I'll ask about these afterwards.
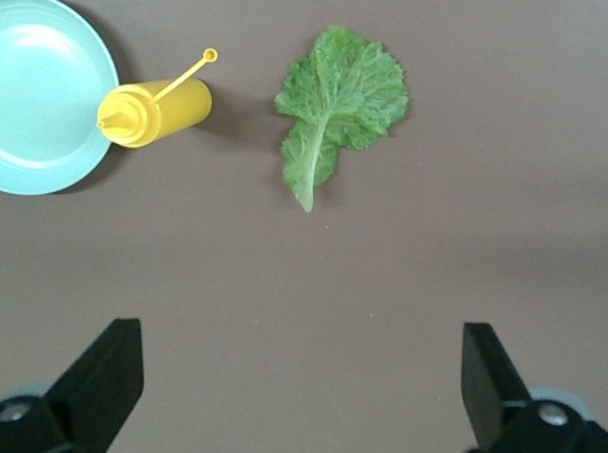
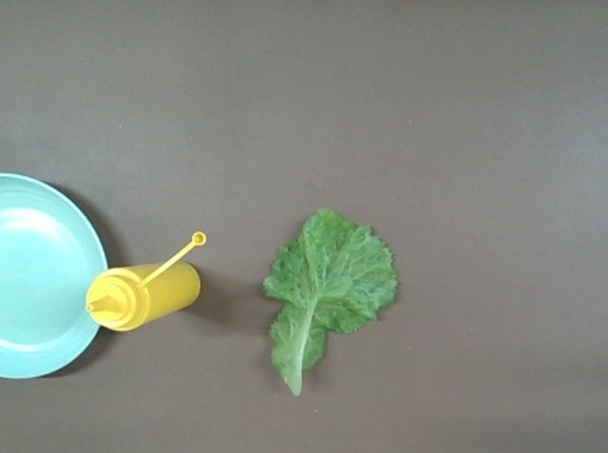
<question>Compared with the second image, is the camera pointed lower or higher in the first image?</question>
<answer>lower</answer>
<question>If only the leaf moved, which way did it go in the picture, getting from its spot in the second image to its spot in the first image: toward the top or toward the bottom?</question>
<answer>toward the top</answer>
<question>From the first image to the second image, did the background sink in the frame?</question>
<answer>yes</answer>
